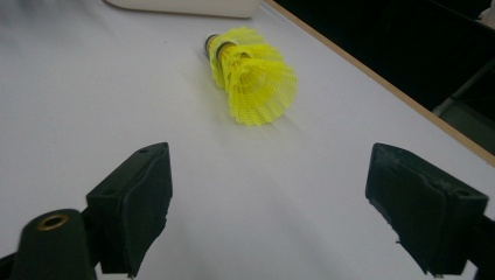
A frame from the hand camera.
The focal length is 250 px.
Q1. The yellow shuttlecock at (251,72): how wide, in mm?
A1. 62 mm

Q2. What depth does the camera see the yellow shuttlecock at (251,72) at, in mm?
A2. 239 mm

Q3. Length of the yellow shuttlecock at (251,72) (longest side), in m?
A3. 0.100 m

